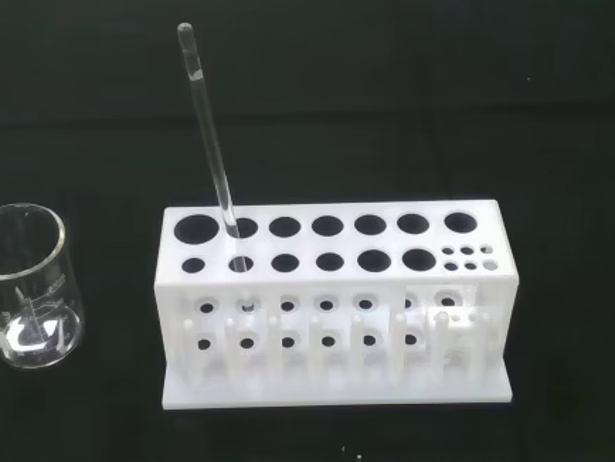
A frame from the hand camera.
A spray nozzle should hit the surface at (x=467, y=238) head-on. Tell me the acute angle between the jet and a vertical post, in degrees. 5
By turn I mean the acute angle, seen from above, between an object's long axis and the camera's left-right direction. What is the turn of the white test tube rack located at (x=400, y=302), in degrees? 2
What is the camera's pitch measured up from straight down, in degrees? 44
